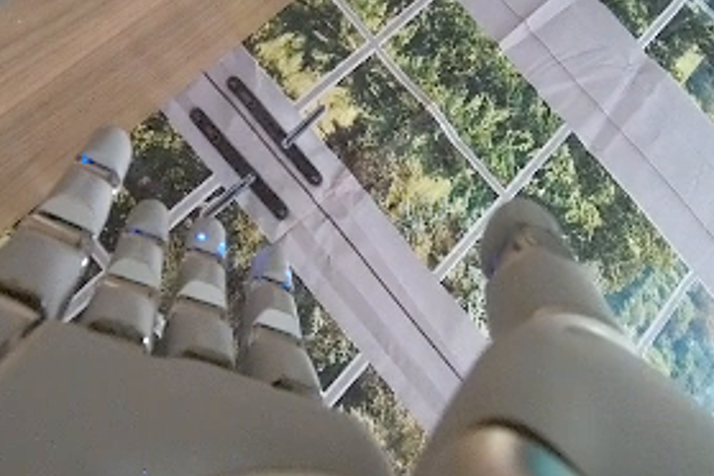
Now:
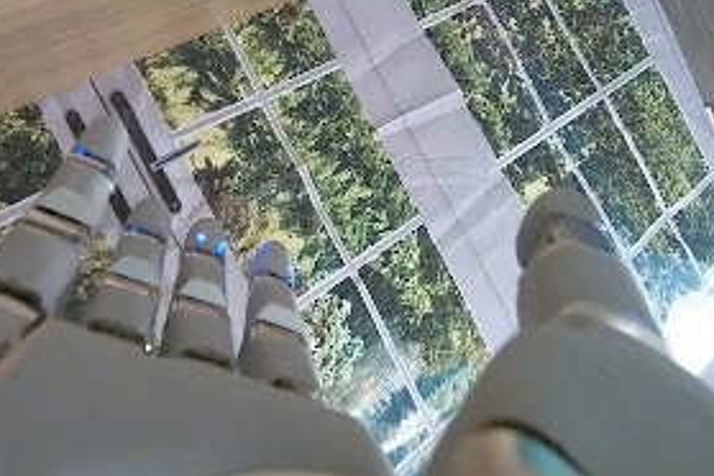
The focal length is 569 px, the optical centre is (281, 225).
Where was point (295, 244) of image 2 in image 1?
[438, 189]
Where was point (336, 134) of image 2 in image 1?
[458, 61]
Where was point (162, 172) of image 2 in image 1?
[294, 147]
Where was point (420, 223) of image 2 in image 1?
[569, 132]
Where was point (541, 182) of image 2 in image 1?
[692, 52]
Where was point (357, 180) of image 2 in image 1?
[490, 104]
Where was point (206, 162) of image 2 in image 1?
[334, 125]
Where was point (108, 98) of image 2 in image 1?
[225, 86]
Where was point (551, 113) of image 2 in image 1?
out of view
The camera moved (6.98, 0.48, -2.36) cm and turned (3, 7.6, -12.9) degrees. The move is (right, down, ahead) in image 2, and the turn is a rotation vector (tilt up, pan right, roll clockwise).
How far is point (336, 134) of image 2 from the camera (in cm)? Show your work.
In image 1: (458, 61)
Lens distortion: small, but non-square pixels can throw off triangulation
Estimated depth ~ 64.9 cm
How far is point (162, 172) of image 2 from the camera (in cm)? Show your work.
In image 1: (294, 147)
Lens distortion: small
With the camera's turn undone = (294, 147) rotated by (-3, -7.6, 12.9) degrees = (233, 173)
Disparity in x = 233 - 162 = 71 px
Pixels from centre = 233 - 281 = -48 px
Depth = (focal length * move right - pixels from centre * move ahead) / disparity = (569 * 6.98 - (-48) * (-2.36)) / 71 = (3971.62 - 113.28) / 71 = 3858.34 / 71 = 54.3 cm
